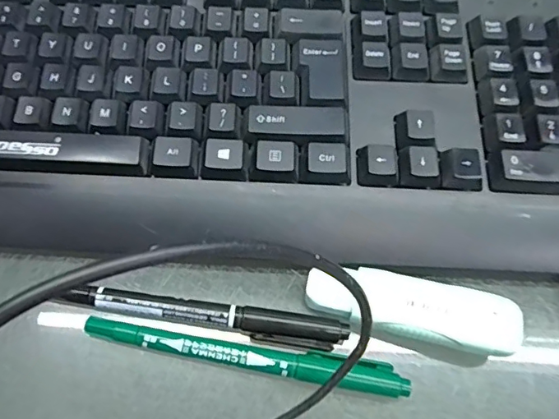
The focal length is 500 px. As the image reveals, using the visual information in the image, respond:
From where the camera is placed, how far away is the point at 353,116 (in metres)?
0.248

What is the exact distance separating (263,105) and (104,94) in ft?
0.258

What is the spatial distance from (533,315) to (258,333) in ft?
0.415

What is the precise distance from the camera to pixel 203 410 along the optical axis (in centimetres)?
21.4

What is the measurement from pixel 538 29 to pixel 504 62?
2.8cm

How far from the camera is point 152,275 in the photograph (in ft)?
0.774

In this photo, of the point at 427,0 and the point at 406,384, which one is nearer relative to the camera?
the point at 406,384

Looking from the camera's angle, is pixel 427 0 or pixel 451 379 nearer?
pixel 451 379

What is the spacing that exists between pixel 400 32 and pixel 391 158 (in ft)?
0.229

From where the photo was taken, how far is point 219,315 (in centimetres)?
22.1

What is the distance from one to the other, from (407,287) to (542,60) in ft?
0.442

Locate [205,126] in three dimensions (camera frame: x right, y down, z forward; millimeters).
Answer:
(-36, -40, 235)

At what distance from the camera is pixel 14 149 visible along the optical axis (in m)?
0.221

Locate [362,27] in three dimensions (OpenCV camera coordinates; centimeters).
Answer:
(4.1, -9.3, 25.7)

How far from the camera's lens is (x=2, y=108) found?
227 millimetres

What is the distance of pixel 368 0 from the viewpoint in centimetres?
26.4

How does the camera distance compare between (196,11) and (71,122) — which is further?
(196,11)

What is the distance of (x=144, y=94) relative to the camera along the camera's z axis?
0.236 m

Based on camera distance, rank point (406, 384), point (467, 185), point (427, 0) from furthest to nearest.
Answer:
point (427, 0), point (467, 185), point (406, 384)

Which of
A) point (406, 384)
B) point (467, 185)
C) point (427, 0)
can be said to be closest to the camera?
point (406, 384)

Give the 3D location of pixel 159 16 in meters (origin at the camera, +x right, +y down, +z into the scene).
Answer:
(-0.063, -0.102, 0.251)

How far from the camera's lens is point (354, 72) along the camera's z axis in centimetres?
25.3

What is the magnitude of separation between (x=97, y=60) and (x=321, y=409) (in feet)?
0.640
